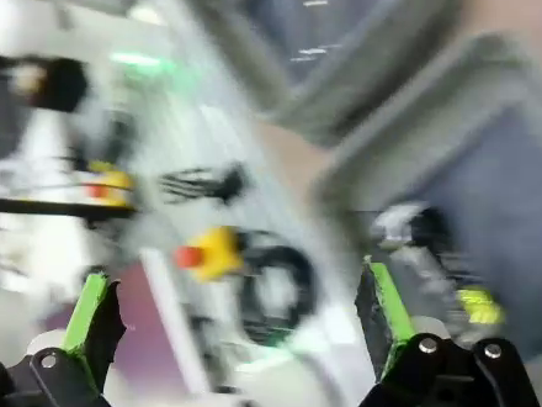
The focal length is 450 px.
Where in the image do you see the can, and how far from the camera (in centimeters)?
(436, 244), 36.3 centimeters

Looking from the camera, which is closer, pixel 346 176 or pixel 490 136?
pixel 490 136

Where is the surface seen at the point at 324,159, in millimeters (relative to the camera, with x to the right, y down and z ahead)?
(58, -47, 483)

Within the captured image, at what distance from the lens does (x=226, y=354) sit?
28.50 inches

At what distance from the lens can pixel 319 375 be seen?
59.1cm

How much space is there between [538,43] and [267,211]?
0.474 metres

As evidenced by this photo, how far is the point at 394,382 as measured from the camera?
0.296 ft

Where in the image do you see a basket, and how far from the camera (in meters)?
(520, 168), 0.340 meters

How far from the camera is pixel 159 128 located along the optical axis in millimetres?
897

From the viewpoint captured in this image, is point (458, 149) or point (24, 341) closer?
point (458, 149)

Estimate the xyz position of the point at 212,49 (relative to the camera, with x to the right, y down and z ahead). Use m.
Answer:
(-0.059, -0.160, 0.448)

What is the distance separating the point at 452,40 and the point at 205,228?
0.539 meters

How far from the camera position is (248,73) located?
0.480 m

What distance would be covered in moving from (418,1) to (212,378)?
0.650 meters

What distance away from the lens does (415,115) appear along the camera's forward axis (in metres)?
0.381

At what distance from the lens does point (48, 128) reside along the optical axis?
108.2cm

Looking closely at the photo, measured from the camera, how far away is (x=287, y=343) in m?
0.628

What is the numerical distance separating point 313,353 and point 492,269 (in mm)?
328

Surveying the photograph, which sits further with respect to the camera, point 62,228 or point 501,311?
point 62,228
